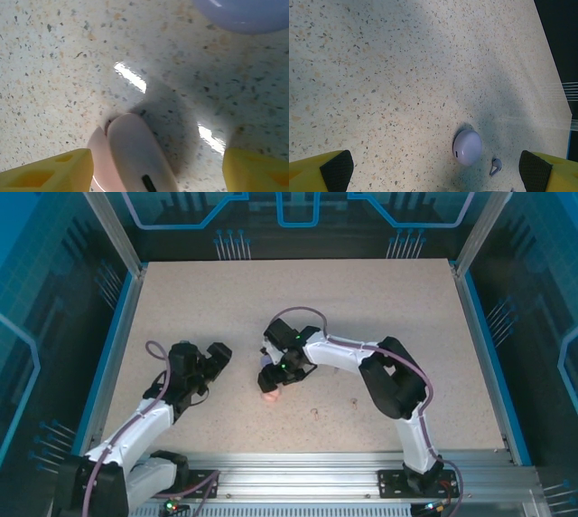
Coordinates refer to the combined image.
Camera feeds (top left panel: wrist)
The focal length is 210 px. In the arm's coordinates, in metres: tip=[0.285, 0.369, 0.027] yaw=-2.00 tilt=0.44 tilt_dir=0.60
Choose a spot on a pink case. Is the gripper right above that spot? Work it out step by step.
Pink case: at (132, 164)
Spot straight below the gripper: (157, 158)
Gap right in the picture ≈ -0.006 m
Gap up in the picture ≈ 0.004 m
Picture right, in the arm's axes = (cos(yaw), sin(yaw)) = (cos(-2.00), sin(-2.00)) = (-0.416, -0.909)
Picture up, in the arm's axes = (-sin(yaw), cos(yaw)) = (0.909, -0.416)
Move = gap right × picture right + gap up × picture up = -0.006 × (-0.416, -0.909) + 0.004 × (0.909, -0.416) = (0.006, 0.004) m
Target = tip + move = (0.285, 0.369) + (0.006, 0.004) = (0.291, 0.373) m
Distance to move = √(0.006² + 0.004²) = 0.007 m
Lined up (within 0.02 m)? 0.007 < 0.02, so yes
